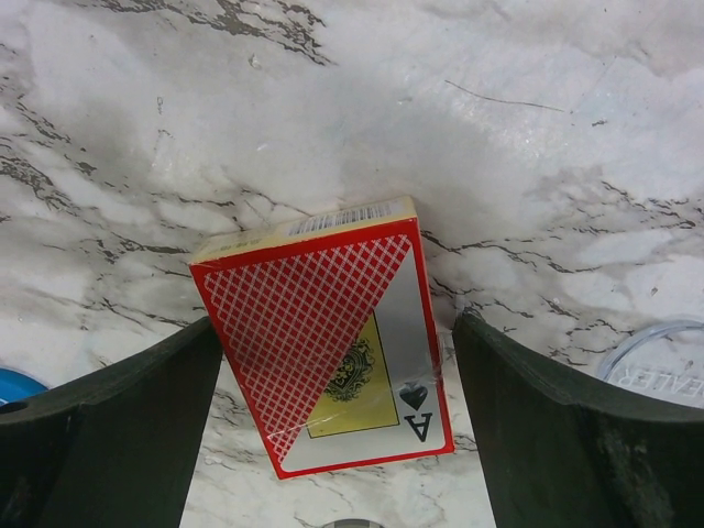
(1) how far away is the surface at [312, 398] from the camera in this shot
Give it in centimeters.
Solution: 13.8 cm.
(2) how far away is the surface at [219, 460] from the camera in this shot
Give it in centimeters.
Solution: 18.2 cm.
(3) how far away is the surface at [227, 343] from the camera in this shot
Give it in centimeters.
Solution: 12.9 cm.
(4) how far away is the surface at [315, 235] from the camera in this shot
Give it in centimeters.
Solution: 11.7 cm.
(5) how far away is the surface at [498, 334] from the camera in this shot
Give it in centimeters.
Solution: 11.6 cm.
(6) how far away is the surface at [462, 173] from the camera in this shot
Give it in centimeters.
Solution: 13.0 cm.
(7) What distance separates the surface at [285, 276] from the camera? Give it in centimeters.
Solution: 12.0 cm.
